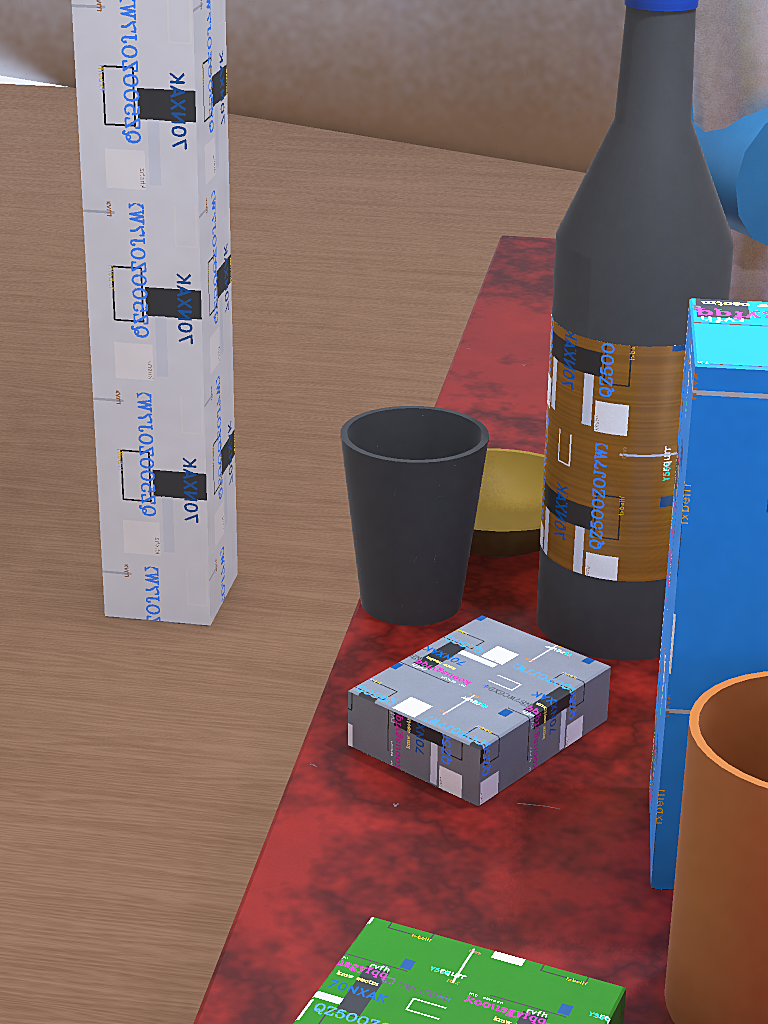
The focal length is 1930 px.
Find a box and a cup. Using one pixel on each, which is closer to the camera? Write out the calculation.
Box: pixel (478, 708), depth: about 77.8 cm
Cup: pixel (413, 508), depth: about 86.6 cm
Comparison: 77.8 < 86.6
Closer to the camera: box
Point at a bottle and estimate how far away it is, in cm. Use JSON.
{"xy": [626, 347], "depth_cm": 81.0}
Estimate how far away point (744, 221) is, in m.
1.107
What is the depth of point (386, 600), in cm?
89.6
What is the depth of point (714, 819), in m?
0.600
